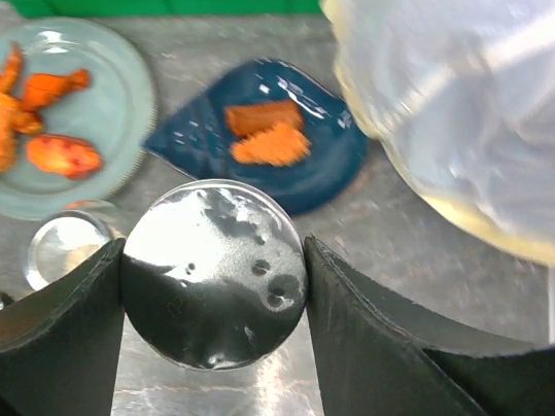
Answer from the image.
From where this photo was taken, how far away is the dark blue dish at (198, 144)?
43.2 cm.
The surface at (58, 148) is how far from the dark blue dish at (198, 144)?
13.6 cm.
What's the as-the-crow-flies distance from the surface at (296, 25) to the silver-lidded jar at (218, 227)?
41.1 cm.
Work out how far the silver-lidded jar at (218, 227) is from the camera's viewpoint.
12.8 cm.
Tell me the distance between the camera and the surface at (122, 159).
42.1 cm.
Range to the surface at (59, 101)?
43.6 cm.
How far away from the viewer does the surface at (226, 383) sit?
40.6 cm.
